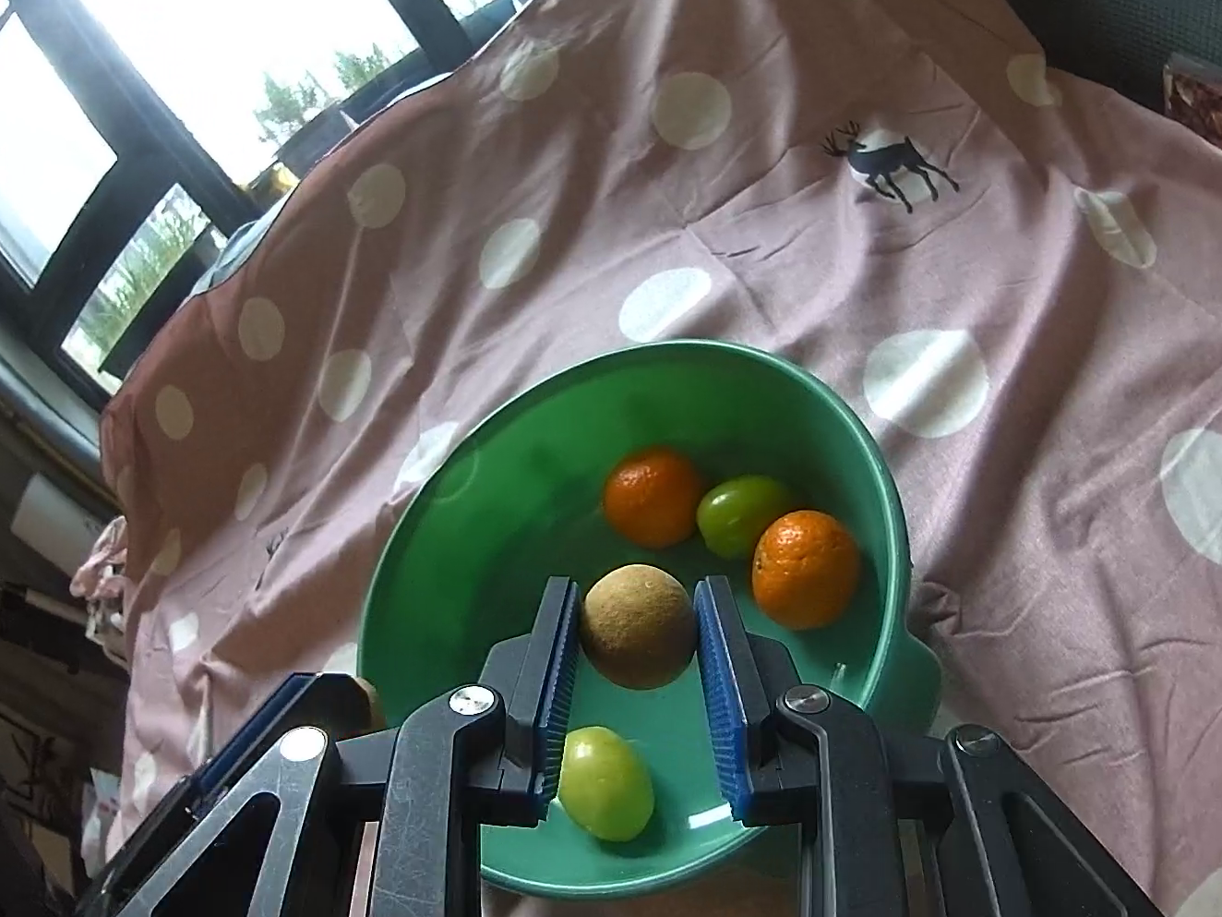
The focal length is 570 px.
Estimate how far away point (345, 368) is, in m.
0.494
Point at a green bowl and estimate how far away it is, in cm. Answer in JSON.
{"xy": [392, 551], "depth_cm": 23.0}
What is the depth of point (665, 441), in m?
0.261
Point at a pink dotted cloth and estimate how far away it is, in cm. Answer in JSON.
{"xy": [1059, 275], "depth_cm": 22.9}
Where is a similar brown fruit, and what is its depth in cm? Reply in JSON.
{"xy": [636, 627], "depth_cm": 11.0}
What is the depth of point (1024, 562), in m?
0.181
